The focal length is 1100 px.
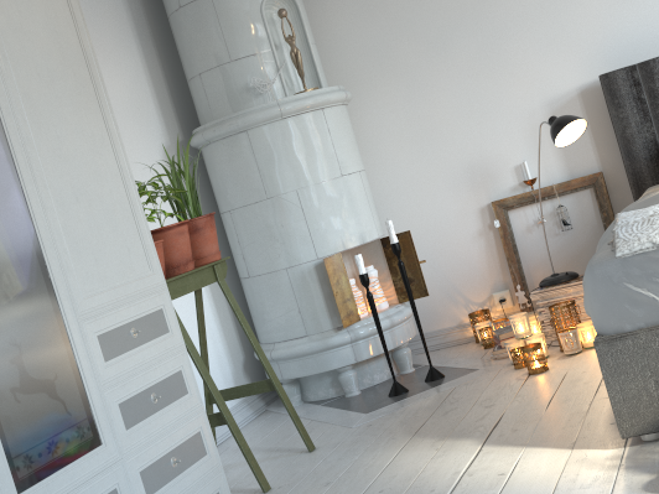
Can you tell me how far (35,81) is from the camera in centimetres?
293

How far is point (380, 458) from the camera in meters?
3.66

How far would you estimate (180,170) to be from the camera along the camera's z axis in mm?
4081

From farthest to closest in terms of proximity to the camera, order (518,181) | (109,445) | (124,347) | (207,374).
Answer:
(518,181), (207,374), (124,347), (109,445)

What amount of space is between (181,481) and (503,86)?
2.79m

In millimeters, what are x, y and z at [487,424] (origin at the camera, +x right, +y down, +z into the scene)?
(530, 596, 3704)

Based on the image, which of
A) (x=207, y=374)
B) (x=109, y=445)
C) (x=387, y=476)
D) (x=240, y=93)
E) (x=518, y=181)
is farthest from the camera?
(x=518, y=181)

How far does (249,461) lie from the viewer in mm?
3663

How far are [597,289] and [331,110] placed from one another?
2178 mm

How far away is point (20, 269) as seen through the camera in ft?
11.4

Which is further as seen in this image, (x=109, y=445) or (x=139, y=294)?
(x=139, y=294)

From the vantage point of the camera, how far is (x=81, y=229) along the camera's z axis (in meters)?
2.95

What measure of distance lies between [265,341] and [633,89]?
1965 millimetres

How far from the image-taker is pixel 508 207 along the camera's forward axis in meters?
5.20

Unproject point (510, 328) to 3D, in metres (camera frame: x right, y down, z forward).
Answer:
(0.79, 0.36, 4.83)

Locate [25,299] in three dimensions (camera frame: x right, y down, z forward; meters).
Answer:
(-0.97, 0.17, 3.49)

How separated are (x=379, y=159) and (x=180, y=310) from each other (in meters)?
1.30

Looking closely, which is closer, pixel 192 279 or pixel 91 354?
pixel 91 354

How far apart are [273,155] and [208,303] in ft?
2.53

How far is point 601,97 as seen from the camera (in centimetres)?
500

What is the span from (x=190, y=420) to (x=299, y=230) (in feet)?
5.62

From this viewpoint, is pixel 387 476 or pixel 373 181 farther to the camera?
pixel 373 181

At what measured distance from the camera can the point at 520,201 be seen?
16.9 feet
